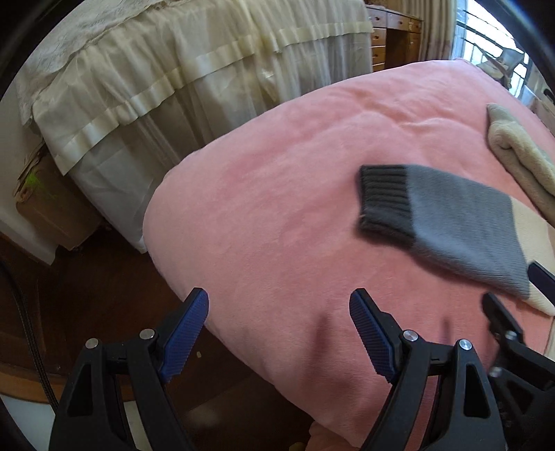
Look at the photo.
Is the surface at x=455, y=221 nearer than 0.06 meters to the camera or not? Yes or no?
No.
So how far is the surface at x=455, y=221 from the surface at x=114, y=119? I need it in m. Roughly is fine.
About 0.74 meters.
Tell me which of the surface at x=207, y=148 and the surface at x=114, y=119 is more distant from the lens.
The surface at x=114, y=119.
Can you tell how far the surface at x=256, y=282 is from the camera? I need it in m. Roughly is fine.
About 0.16 meters.
Camera-to-surface at x=325, y=123 range? I need it in m. Roughly is fine.
About 0.22 meters.
Estimate the true distance between the surface at x=156, y=211 and the surface at x=369, y=304. I need it in m. Roughly is fine.
About 0.23 meters.
